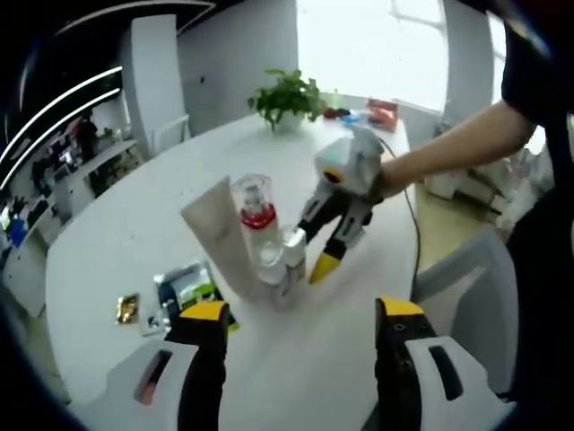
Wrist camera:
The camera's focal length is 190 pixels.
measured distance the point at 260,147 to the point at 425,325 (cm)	79.1
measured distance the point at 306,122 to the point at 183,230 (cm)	98.7
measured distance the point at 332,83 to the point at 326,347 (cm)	242.5
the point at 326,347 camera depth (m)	0.208
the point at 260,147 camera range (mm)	755
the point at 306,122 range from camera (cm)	108.9
